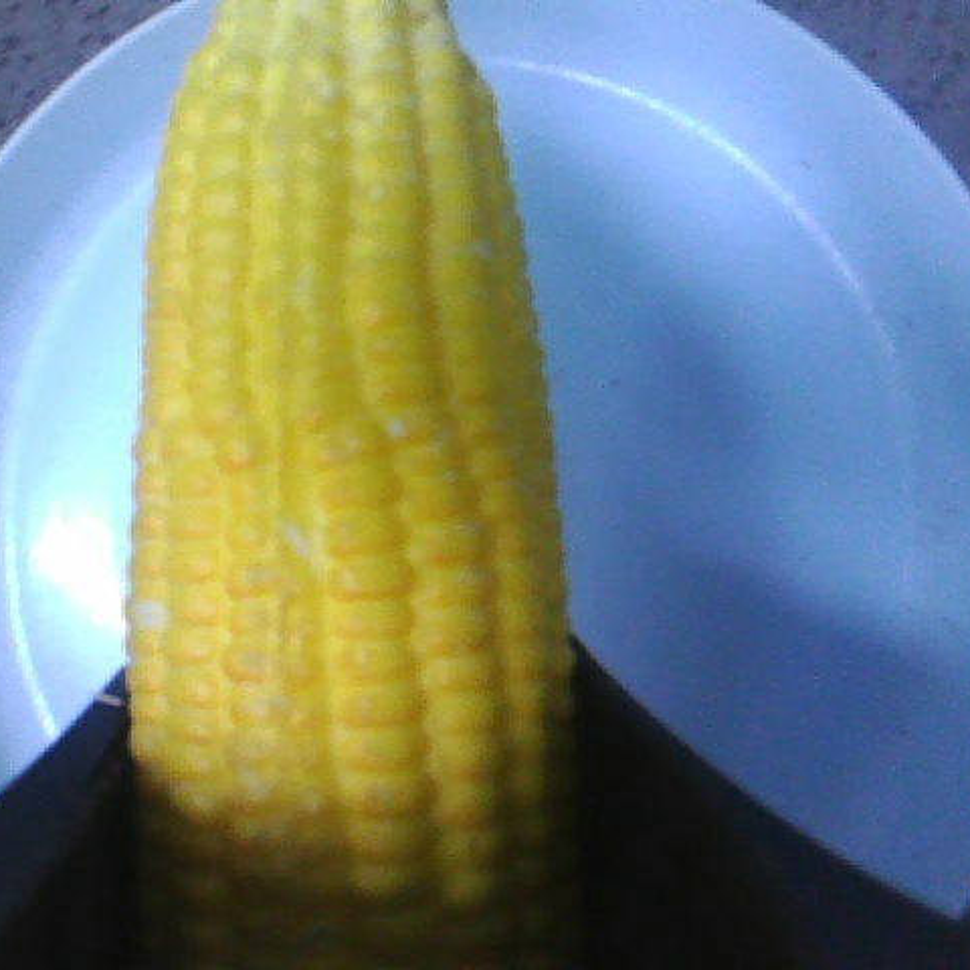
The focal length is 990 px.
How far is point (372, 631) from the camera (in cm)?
8.2
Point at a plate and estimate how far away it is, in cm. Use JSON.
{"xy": [760, 253], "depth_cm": 16.5}
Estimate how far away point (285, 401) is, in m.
0.087
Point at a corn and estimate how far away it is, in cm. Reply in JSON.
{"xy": [352, 742], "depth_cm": 8.1}
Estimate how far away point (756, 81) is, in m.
0.155
